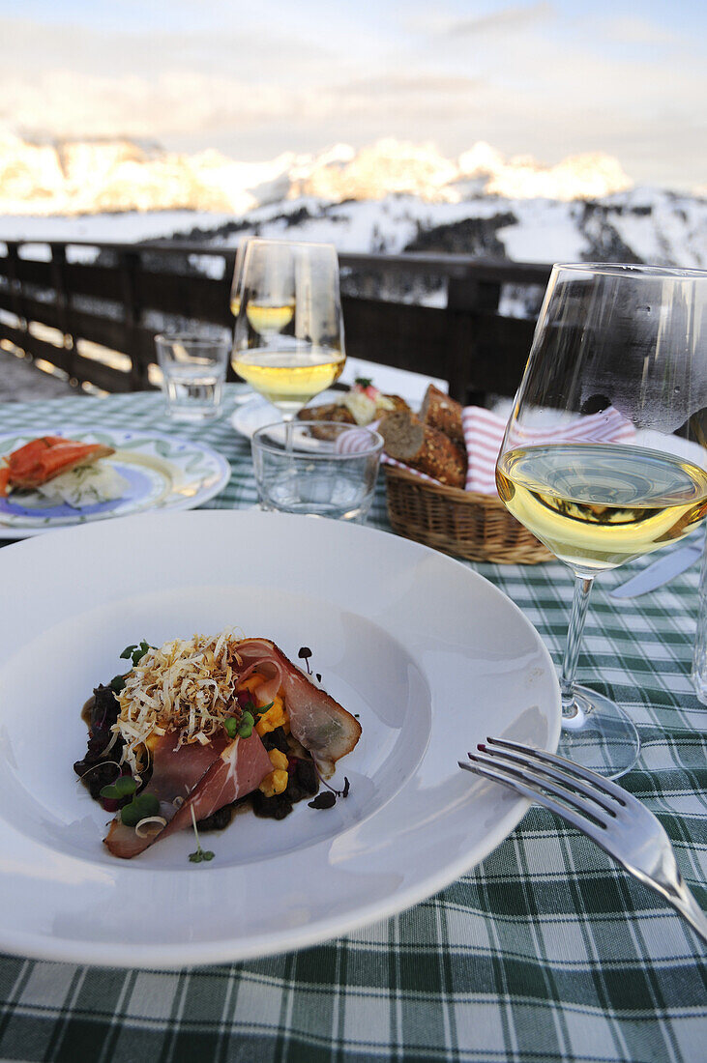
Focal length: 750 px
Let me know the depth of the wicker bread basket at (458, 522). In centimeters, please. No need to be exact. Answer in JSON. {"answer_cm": 54}
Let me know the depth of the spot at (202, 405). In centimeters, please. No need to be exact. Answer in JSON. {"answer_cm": 87}
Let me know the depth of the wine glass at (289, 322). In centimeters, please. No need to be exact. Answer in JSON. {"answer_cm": 61}
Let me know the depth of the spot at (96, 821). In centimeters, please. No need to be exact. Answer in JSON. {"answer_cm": 31}
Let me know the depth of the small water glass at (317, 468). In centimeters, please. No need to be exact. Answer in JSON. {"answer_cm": 55}
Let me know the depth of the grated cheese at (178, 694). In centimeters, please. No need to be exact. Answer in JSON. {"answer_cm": 33}
